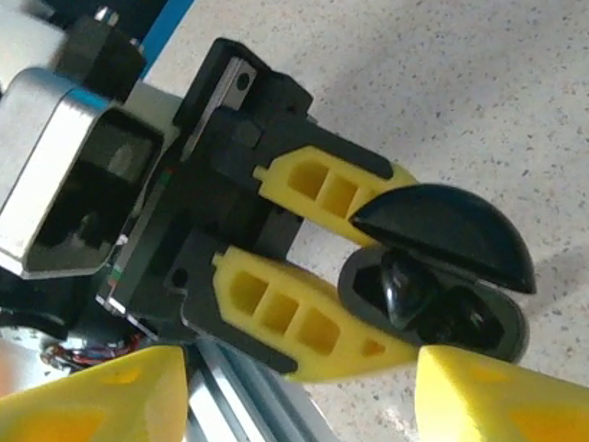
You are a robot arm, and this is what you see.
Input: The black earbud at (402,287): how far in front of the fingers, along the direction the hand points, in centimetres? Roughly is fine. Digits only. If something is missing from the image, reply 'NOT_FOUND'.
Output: 4
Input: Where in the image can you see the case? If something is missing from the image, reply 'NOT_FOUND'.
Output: (441,310)
